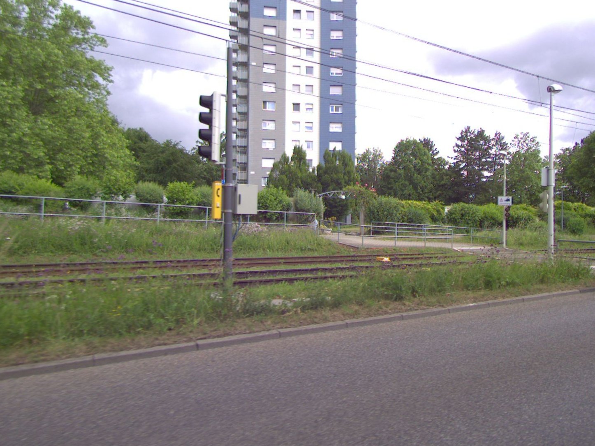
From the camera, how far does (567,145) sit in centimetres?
7601

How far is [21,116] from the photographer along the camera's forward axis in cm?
2975

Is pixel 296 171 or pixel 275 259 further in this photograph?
pixel 296 171

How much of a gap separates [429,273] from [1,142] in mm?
31595

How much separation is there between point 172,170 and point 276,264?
71.4 metres

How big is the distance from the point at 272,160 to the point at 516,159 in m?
41.7

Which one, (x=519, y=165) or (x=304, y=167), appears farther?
(x=519, y=165)

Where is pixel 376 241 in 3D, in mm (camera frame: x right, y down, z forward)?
(3813, 858, 19422)

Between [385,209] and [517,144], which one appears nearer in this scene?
[385,209]

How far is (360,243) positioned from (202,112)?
12.2 metres

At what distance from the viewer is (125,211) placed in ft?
62.4

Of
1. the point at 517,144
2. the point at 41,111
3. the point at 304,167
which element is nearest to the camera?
the point at 41,111

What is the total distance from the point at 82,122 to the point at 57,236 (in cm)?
2210

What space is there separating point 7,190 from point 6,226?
17.7ft

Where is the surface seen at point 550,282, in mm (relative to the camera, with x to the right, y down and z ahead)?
(5382, 1214, 8516)

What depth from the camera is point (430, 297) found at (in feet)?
21.9

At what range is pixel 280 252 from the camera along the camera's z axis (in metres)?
15.5

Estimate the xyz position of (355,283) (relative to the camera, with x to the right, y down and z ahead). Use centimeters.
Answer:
(97, 97, 676)

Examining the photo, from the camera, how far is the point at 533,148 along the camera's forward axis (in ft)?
220

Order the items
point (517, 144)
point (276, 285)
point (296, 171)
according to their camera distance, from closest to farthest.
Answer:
point (276, 285) → point (296, 171) → point (517, 144)

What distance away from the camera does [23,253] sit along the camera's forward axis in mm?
12326

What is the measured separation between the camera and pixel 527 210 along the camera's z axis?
32.7 meters

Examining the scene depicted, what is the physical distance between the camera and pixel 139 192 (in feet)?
64.2
